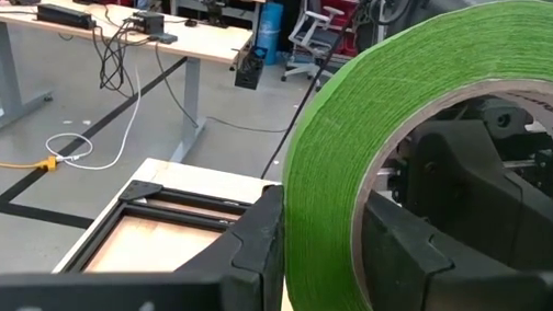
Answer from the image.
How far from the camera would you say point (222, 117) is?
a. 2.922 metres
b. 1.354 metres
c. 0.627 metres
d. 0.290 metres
a.
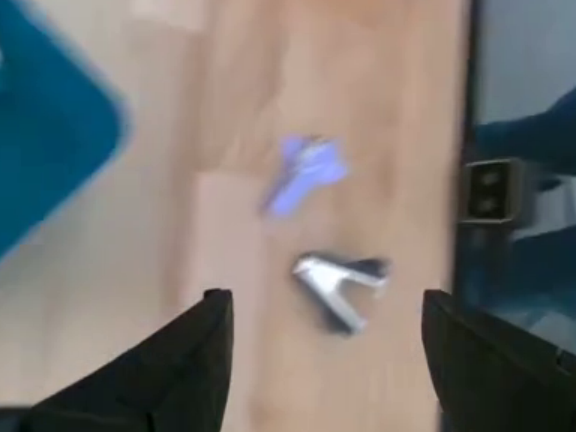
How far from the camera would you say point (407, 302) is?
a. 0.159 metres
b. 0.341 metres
b.
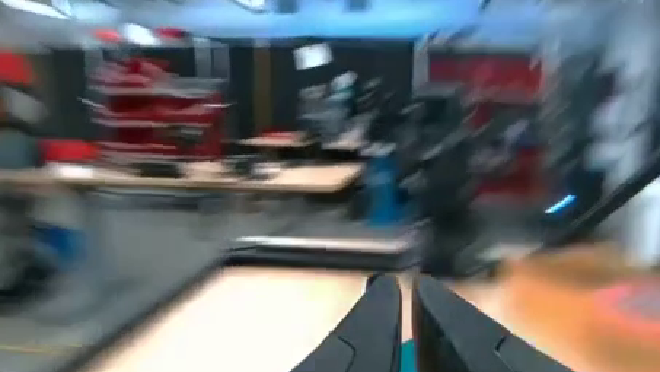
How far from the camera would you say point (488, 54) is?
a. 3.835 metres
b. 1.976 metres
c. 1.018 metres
a.
